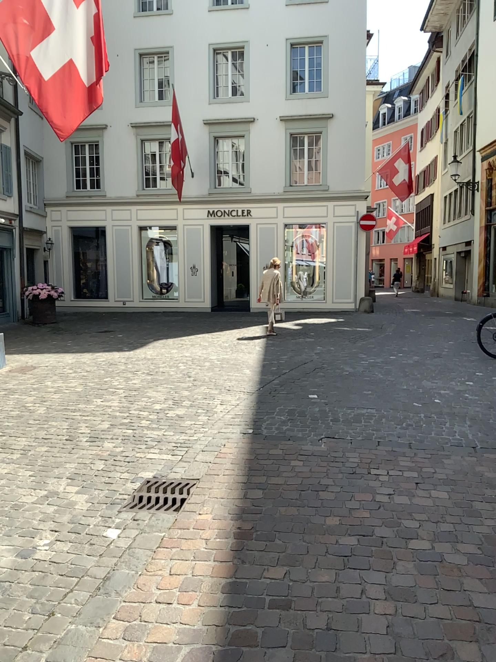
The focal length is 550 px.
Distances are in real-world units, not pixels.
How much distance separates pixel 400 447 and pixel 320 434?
69 centimetres

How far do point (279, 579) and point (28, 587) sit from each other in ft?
3.77

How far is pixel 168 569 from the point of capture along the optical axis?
2.67 m

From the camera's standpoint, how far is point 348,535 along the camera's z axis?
9.61 feet

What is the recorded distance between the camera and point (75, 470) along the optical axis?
397 centimetres

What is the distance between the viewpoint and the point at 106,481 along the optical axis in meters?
3.79

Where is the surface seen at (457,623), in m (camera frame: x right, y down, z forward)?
(0.83, 1.18, 2.21)

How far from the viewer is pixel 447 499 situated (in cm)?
336

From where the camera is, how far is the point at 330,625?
2.20m

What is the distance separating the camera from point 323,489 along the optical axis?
11.7 ft

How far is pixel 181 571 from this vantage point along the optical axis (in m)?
2.64

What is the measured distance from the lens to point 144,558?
2789 mm

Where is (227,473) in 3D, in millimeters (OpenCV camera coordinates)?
(-153, 1017, 3904)

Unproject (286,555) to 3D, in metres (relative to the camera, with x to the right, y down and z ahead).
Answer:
(0.19, 1.12, 2.74)

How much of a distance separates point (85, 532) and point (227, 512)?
2.65ft
